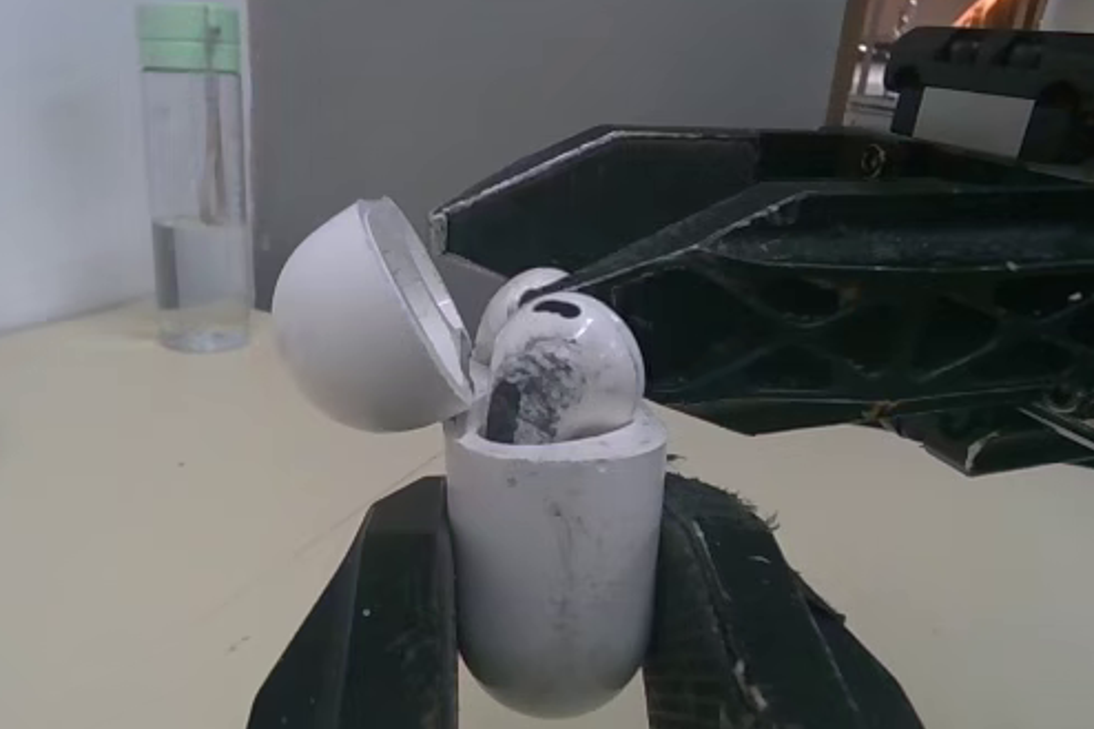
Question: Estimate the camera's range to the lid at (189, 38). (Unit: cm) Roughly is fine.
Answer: Approximately 60 centimetres.

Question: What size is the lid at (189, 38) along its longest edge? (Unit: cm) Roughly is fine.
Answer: My estimate is 7 centimetres.

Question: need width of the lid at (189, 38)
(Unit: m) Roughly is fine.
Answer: I'd estimate 0.04 metres.

